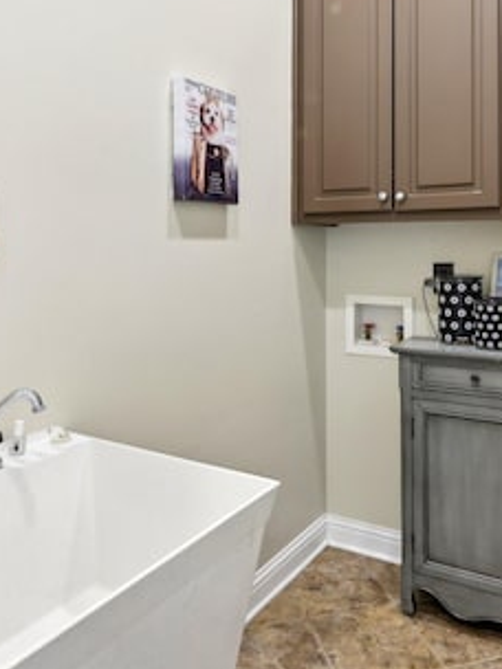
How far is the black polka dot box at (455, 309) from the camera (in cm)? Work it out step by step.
Opposite edges: (457, 274), (457, 343)
True span ≈ 26.8 cm
Span in the image = 343 − 274 = 69 px
Focal length ≈ 610 px
Depth = focal length × true span ÷ span in the image = 610 × 26.8 ÷ 69 = 236.9 cm
